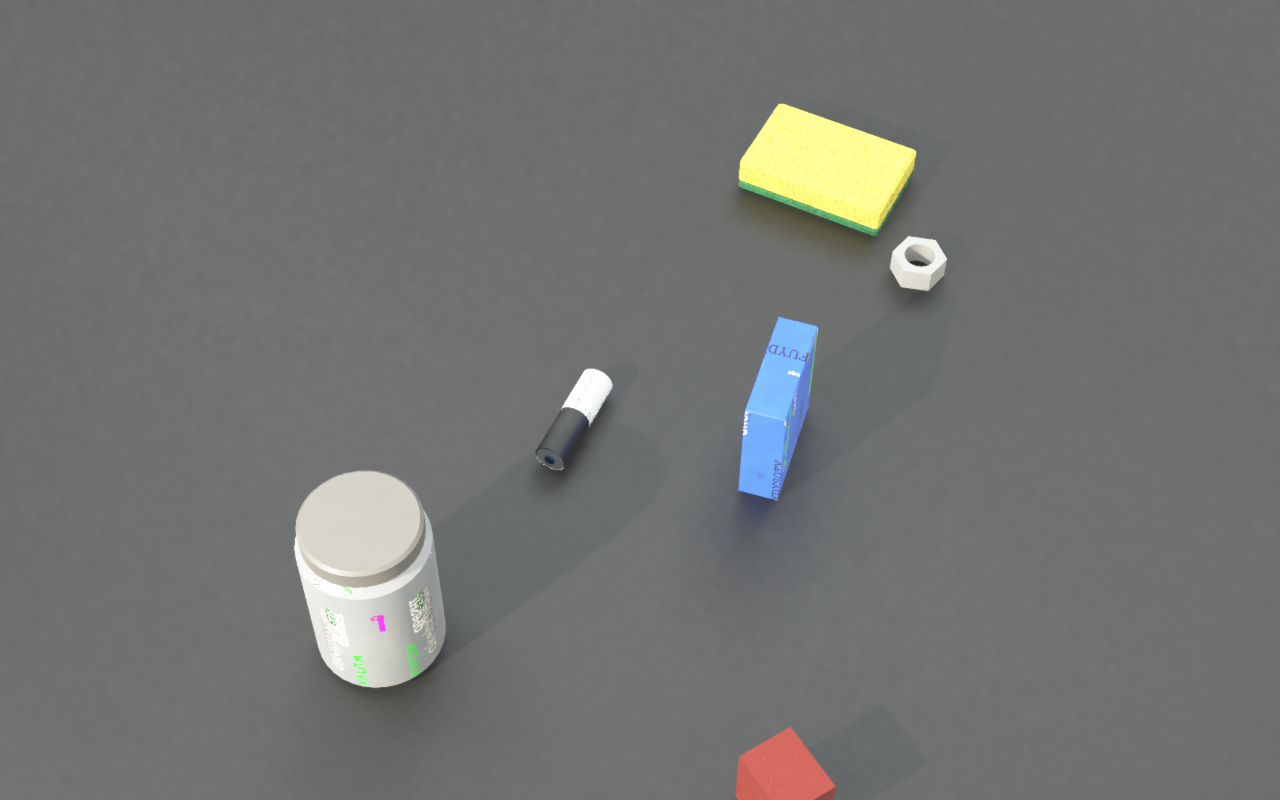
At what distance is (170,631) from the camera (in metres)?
1.11

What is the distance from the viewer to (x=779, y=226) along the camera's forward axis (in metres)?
1.32

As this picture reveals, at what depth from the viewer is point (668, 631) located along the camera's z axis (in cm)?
111.5

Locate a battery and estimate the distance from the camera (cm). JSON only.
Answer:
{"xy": [574, 419], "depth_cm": 118.6}

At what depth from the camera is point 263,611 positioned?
1.12 meters

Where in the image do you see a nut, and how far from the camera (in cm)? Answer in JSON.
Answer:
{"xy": [922, 254], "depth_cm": 129.1}

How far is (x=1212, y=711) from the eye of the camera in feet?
3.56

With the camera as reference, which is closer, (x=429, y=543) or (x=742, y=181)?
(x=429, y=543)

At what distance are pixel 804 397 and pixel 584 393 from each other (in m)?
0.14

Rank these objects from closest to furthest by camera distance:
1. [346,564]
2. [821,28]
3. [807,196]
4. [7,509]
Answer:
[346,564] → [7,509] → [807,196] → [821,28]

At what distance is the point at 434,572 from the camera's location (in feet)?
3.44

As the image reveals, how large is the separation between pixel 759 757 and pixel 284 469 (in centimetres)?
36.8

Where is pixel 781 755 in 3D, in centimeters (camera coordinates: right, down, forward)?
(7.6, 19.2, 101.3)

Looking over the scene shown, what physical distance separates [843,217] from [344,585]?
0.48 meters

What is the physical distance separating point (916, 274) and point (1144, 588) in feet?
0.88

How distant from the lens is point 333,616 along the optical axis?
3.377ft

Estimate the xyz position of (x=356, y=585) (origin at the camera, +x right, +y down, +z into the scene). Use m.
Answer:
(-0.151, 0.099, 1.003)

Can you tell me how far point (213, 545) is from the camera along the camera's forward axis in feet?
3.77

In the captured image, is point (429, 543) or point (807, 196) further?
point (807, 196)
